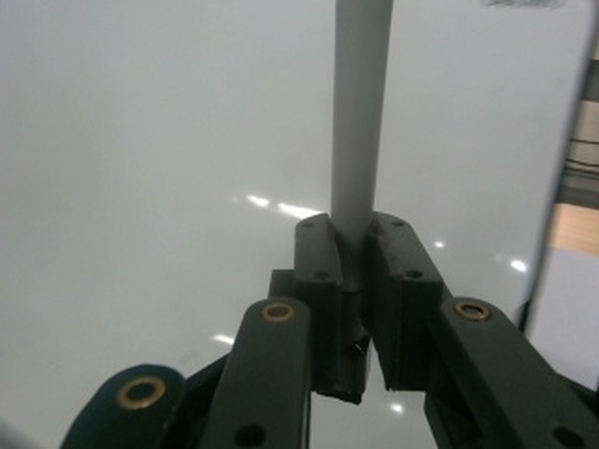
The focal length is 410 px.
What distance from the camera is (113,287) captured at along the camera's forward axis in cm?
22.1

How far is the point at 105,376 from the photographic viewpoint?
210mm

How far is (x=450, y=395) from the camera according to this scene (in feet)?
0.230

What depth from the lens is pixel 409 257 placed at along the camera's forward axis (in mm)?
85

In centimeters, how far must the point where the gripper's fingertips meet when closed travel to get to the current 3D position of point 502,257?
8.2

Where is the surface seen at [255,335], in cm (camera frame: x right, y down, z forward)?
(-0.7, 1.8, 6.6)

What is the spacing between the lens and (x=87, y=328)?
221mm

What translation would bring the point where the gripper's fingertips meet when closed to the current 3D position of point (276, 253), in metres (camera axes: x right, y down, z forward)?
(-0.024, 0.005, 0.080)

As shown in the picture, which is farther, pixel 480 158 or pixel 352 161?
pixel 480 158

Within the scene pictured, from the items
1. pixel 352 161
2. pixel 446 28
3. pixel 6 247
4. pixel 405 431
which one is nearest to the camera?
pixel 352 161

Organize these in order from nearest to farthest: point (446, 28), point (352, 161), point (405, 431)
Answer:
point (352, 161)
point (405, 431)
point (446, 28)

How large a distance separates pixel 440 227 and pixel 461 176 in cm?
2.3

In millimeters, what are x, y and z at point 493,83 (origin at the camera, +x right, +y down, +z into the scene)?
(84, -61, 172)

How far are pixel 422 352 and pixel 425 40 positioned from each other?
15.9cm

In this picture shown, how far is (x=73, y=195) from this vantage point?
24.5 cm

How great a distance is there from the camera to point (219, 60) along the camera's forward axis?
0.741 feet

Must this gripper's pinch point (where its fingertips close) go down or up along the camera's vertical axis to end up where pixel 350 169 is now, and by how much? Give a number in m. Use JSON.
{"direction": "up", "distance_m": 0.020}

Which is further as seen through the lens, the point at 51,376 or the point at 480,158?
the point at 51,376

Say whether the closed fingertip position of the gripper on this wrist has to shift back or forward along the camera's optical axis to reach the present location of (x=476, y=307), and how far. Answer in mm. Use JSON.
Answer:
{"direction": "back", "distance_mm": 39}

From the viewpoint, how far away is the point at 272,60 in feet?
0.701

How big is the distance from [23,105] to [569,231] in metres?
0.479

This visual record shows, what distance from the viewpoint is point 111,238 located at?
0.228 meters

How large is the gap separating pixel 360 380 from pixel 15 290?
9.08 inches

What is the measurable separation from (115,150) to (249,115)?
3.44 inches

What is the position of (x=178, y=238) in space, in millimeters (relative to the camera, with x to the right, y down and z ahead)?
(-62, 7, 212)

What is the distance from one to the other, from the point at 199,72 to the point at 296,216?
0.344 feet

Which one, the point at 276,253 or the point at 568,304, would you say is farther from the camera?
the point at 568,304
